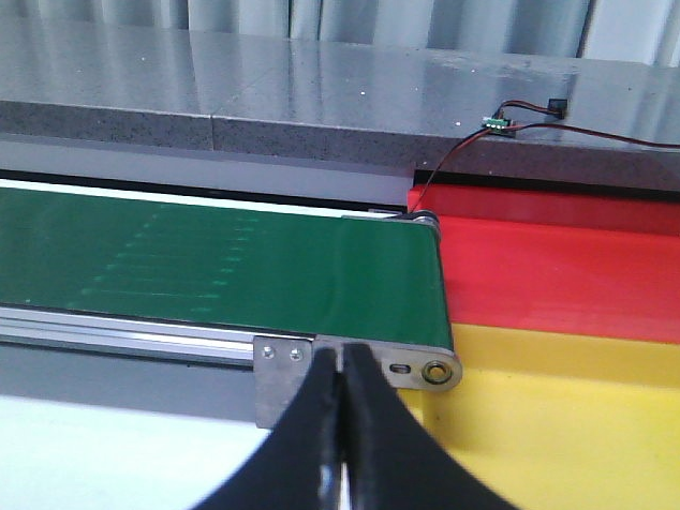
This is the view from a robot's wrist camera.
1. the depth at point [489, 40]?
It's 111.2 centimeters away.
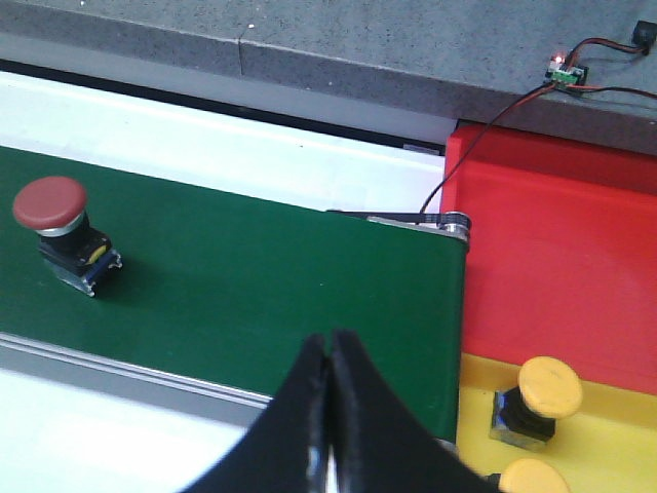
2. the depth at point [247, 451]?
It's 6.9 centimeters away.
